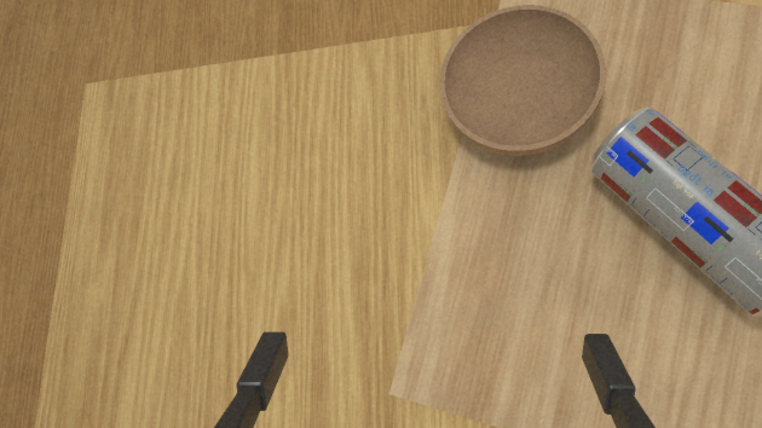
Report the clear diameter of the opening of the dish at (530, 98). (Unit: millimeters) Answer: approximately 103 millimeters
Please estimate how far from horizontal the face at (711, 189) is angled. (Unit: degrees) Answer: approximately 3°
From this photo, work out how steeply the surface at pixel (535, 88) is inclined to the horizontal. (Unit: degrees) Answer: approximately 0°
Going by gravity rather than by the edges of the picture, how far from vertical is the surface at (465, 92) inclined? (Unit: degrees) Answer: approximately 47°
